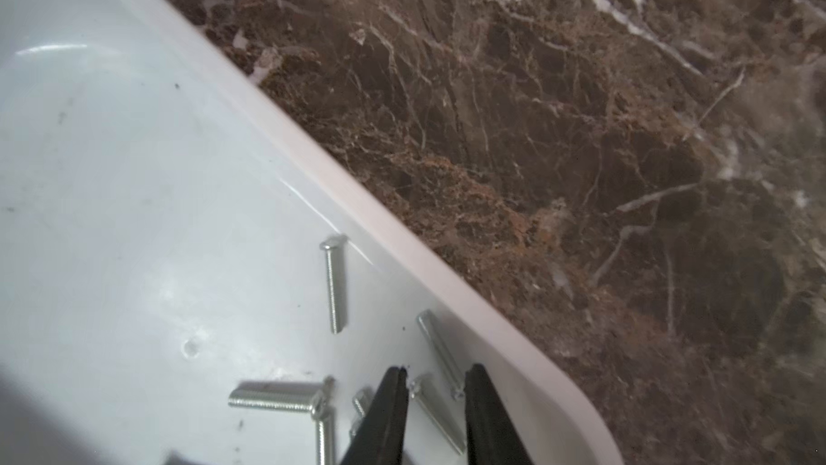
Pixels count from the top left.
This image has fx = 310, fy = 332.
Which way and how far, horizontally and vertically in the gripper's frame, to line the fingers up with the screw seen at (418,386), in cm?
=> Left by 0.6 cm and down by 2.4 cm.
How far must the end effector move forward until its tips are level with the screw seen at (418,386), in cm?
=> 1.7 cm.
